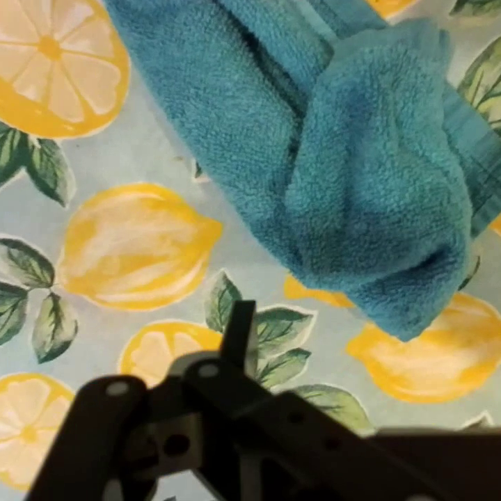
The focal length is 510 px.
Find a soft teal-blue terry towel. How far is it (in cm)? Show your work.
Pixel: (364, 171)
Edge pixels: (225, 195), (441, 30)
Apparent span = sqrt((441 - 225)^2 + (195 - 30)^2) = 272 px
Real span ≈ 12.1 cm
Depth = focal length * real span / apparent span = 510 * 12.1 / 272 = 22.7 cm
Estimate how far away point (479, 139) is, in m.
0.241
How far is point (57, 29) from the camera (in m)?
0.238
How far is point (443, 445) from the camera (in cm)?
9.3
